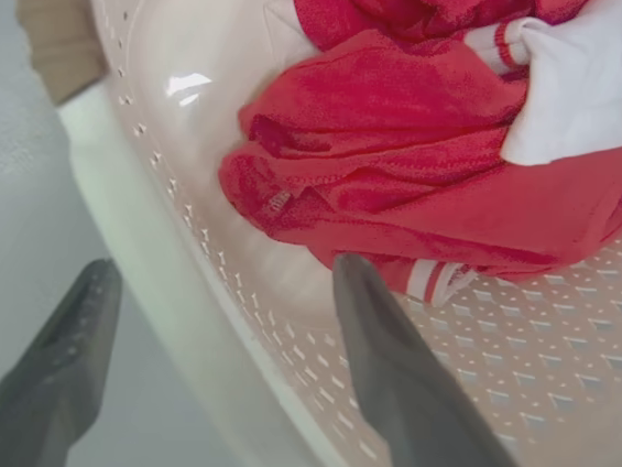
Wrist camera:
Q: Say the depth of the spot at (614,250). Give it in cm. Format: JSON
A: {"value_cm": 27.1}
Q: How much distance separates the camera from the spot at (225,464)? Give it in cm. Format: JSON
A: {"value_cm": 28.3}
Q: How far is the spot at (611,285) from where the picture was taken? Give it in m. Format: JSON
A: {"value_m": 0.259}
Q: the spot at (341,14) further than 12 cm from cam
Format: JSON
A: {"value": true}
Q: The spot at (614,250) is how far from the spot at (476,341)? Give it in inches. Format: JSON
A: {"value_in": 3.4}
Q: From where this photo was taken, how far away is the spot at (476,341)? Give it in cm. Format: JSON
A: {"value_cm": 24.3}
